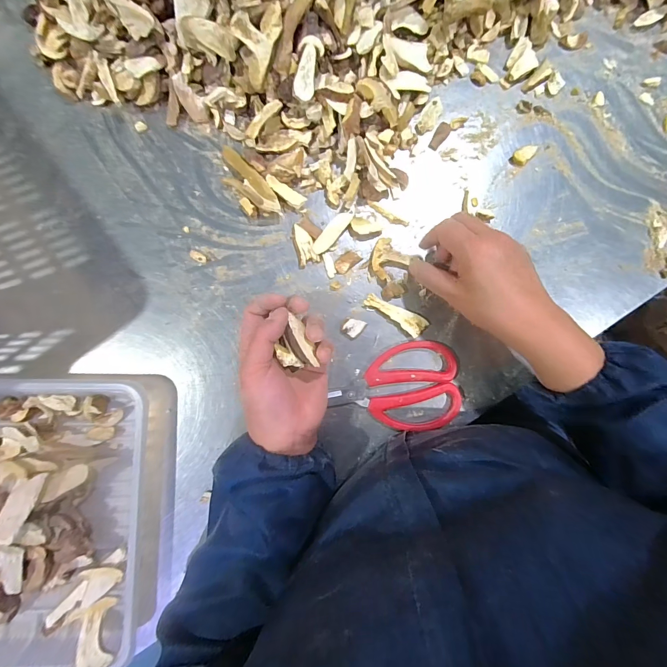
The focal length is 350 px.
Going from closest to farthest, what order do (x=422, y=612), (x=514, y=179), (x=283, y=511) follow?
(x=422, y=612), (x=283, y=511), (x=514, y=179)

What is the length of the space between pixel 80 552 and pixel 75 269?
27.2 cm

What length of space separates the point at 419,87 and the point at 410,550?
44.5 centimetres

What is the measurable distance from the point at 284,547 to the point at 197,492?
0.12 meters

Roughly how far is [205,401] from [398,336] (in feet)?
0.70

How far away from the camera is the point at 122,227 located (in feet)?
1.27

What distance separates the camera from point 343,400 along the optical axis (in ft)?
1.20

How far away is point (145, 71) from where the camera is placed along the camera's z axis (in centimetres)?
36.2

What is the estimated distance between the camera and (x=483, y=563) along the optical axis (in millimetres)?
173

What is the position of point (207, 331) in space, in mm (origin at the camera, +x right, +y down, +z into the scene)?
(-130, -2, 373)

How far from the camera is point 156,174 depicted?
38.8 cm

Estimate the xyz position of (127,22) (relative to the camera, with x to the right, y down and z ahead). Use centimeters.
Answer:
(-19.6, -29.8, 34.1)

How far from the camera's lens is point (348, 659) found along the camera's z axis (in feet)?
0.54

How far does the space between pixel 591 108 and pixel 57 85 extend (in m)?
0.60

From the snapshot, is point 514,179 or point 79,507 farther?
point 514,179

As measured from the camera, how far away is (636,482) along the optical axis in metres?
0.27

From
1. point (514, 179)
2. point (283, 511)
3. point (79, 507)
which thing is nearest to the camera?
point (283, 511)

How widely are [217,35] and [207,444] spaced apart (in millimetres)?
417

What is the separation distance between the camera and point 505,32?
1.289ft

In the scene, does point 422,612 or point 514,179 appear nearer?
point 422,612

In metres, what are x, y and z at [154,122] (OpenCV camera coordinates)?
(-0.195, -0.232, 0.391)

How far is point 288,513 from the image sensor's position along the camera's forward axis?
29.9 centimetres

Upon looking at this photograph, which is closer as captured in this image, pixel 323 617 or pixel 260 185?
pixel 323 617
